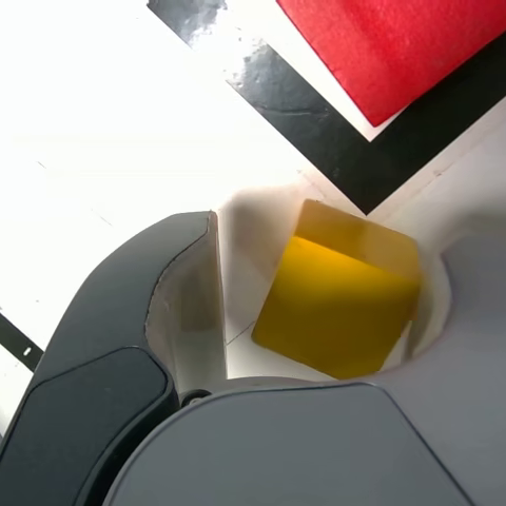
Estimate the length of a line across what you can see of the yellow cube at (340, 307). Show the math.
True size ≈ 5.4 cm
Endpoints: (316, 369), (374, 223)
Size in the image = √((374 - 316)² + (369 - 223)²) = 157 px
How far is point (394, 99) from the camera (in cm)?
9.6
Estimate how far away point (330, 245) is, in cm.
11.7
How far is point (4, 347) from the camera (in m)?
0.233
